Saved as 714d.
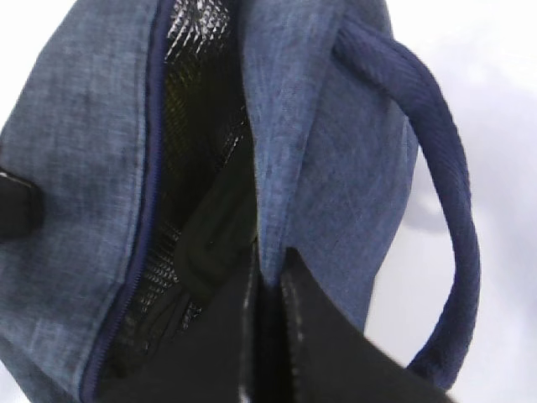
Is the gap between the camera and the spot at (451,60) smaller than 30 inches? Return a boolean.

true

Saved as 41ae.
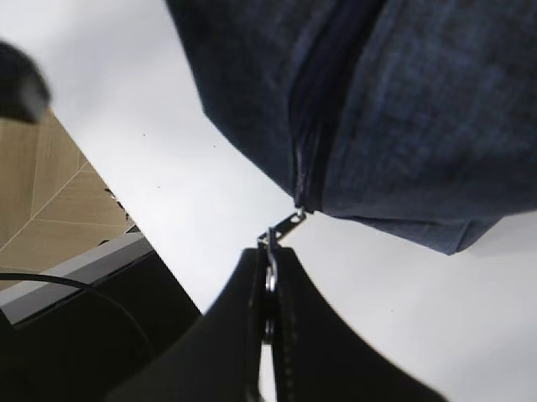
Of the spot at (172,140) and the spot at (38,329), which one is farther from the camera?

the spot at (38,329)

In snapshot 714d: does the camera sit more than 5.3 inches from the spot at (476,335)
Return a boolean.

true

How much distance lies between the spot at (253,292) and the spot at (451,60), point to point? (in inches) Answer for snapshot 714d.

around 12.7 inches

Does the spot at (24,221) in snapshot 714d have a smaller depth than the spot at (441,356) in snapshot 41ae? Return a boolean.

true

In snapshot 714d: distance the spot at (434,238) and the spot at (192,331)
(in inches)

around 9.9 inches

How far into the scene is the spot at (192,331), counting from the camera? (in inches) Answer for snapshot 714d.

around 3.0 inches

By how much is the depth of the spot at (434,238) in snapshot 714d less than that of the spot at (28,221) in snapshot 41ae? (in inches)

31.9 inches

